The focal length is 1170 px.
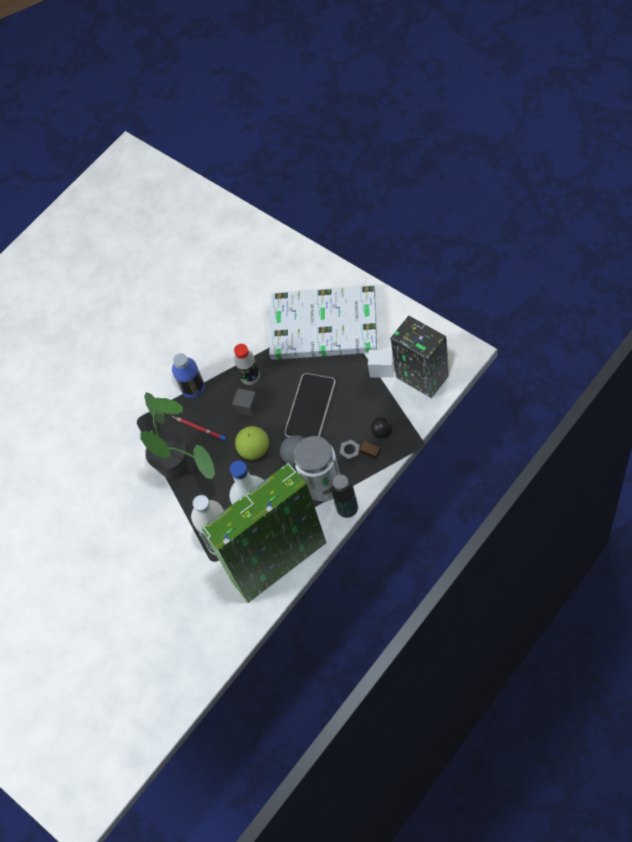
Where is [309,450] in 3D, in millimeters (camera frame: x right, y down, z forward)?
(-14, 57, 2296)

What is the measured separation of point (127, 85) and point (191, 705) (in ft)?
7.85

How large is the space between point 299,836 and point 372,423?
2.854 feet

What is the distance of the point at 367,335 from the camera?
8.353 ft

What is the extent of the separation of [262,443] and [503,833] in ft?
3.56

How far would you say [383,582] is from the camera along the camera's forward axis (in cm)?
300.5

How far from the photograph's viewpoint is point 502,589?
216.0 centimetres

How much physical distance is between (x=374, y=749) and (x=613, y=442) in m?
0.76

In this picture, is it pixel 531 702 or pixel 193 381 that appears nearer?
pixel 193 381

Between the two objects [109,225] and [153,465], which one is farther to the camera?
[109,225]

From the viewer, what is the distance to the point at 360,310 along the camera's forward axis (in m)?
2.58

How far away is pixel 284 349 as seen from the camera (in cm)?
255.8

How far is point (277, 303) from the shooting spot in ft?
8.58

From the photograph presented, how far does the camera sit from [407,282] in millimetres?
3415

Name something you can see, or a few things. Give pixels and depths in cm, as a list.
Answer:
- nut (346, 446): 244.2 cm
- ball (381, 427): 242.0 cm

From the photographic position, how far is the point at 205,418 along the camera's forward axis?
8.303ft

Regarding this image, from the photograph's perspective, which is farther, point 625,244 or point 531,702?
point 625,244

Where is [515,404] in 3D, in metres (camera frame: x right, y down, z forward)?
(0.542, -0.044, 3.188)
